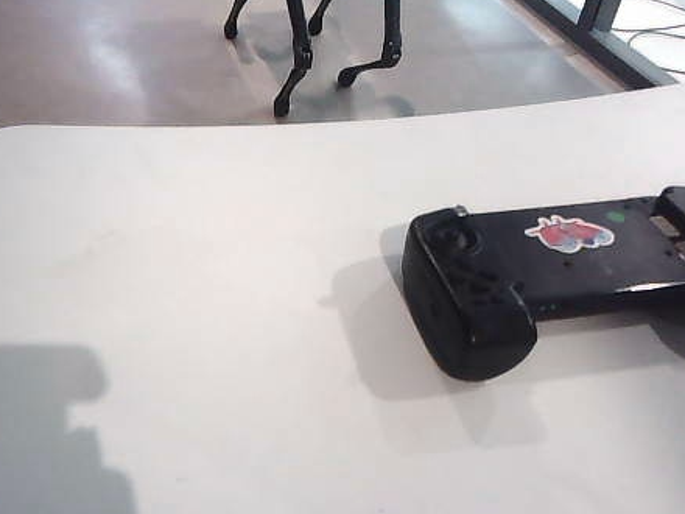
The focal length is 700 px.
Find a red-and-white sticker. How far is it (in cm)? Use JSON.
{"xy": [565, 235], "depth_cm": 42.0}
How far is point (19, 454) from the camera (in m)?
0.334
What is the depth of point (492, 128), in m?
0.561
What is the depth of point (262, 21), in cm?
237.3
